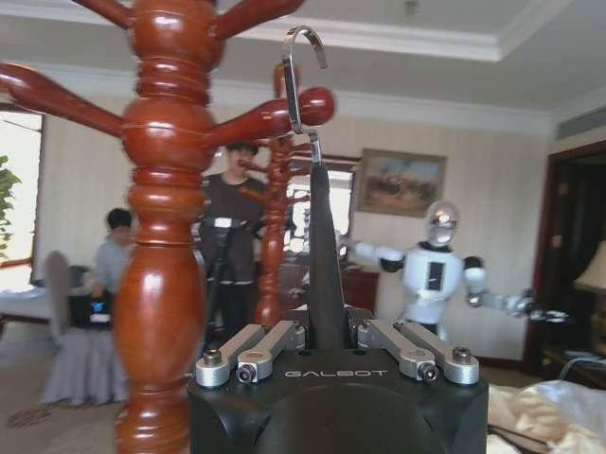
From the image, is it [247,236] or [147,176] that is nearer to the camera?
[147,176]

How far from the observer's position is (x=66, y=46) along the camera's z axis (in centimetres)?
310.5

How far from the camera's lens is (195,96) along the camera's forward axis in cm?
33.0

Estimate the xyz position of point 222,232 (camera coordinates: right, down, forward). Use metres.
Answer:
(-0.459, 0.000, 2.050)

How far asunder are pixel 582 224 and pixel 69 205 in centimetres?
489.4

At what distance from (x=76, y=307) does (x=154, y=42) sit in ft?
8.223

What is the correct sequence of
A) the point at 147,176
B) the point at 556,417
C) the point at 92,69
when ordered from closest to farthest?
1. the point at 147,176
2. the point at 556,417
3. the point at 92,69

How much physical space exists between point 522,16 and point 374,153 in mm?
1606

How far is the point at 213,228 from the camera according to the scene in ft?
6.763

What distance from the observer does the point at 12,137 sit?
3754 millimetres

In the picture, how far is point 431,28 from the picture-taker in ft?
8.197

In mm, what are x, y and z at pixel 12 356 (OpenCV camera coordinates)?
(-2240, 949, 2825)

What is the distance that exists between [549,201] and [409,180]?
1.307 metres

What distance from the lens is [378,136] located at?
360.3 centimetres

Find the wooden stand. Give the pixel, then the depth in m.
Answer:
(156, 236), 0.330 m

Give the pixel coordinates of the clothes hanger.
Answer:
(317,236)

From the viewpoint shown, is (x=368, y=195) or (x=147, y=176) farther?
(x=368, y=195)

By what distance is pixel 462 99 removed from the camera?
344.5 centimetres

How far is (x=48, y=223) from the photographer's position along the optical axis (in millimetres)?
3693
